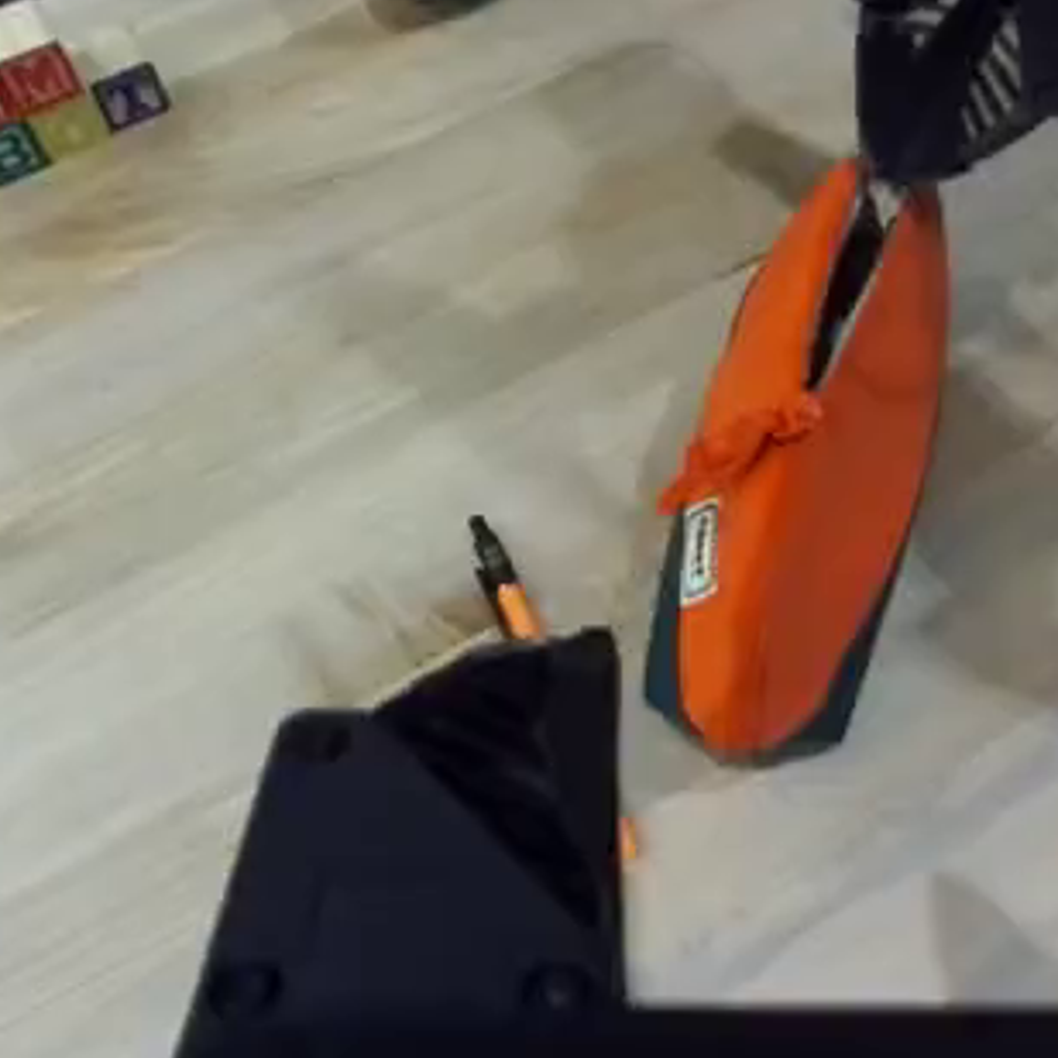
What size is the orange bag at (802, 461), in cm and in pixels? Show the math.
Actual size ≈ 20.4 cm
Edges: (712, 748), (881, 214)
Apparent size = √((881 - 712)² + (748 - 214)²) = 560 px
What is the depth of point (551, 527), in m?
0.493
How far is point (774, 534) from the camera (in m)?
0.400
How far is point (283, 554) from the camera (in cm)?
48.7
